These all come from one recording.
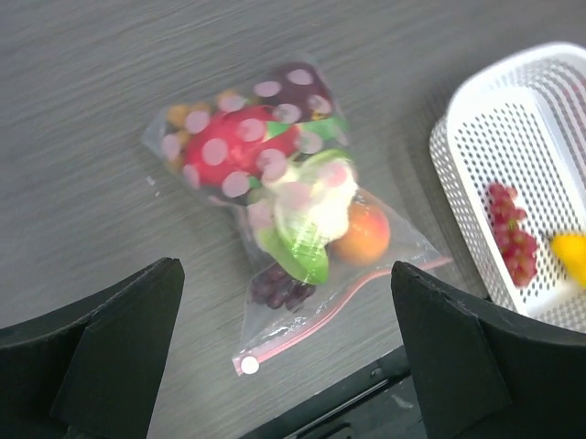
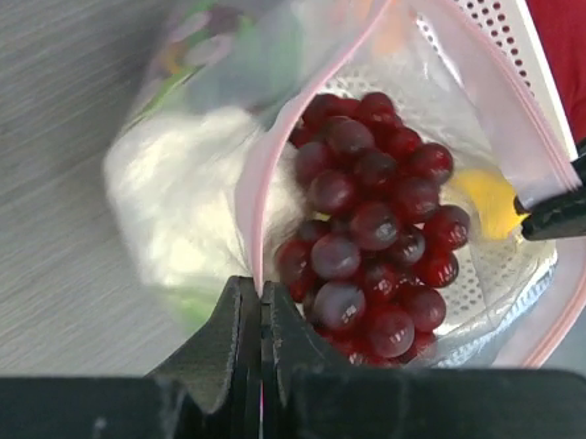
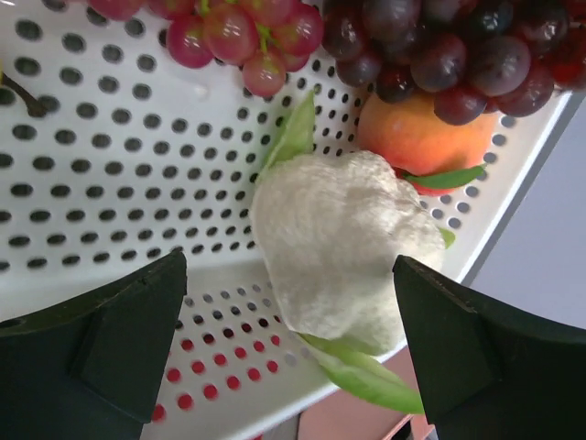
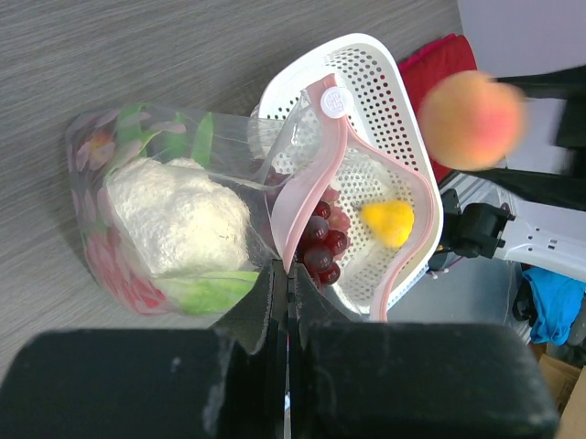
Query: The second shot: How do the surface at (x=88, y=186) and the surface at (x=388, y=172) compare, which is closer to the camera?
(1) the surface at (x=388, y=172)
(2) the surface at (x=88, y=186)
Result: 1
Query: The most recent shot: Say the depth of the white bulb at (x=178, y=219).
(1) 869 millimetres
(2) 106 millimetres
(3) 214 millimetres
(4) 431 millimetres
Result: 3
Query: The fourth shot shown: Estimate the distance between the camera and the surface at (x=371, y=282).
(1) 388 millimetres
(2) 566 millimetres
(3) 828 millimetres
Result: 2
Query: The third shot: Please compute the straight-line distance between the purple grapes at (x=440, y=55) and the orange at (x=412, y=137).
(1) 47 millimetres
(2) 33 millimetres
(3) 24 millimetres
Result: 1
